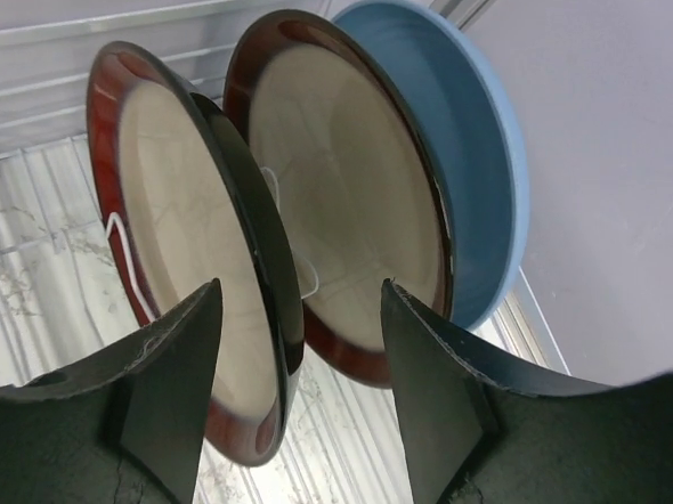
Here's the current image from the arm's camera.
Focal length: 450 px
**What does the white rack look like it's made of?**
It looks like it's made of metal wire with a white coating.

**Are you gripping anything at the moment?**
No, my fingers are open and don't appear to be holding anything.

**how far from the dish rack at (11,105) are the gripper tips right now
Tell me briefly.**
Distance is 0.225 m.

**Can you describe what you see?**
I see dark-rimmed plates with pale centres and a blue dish standing upright in a white wire rack, with my two dark gripper fingers in the foreground.

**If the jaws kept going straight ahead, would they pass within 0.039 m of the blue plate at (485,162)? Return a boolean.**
false

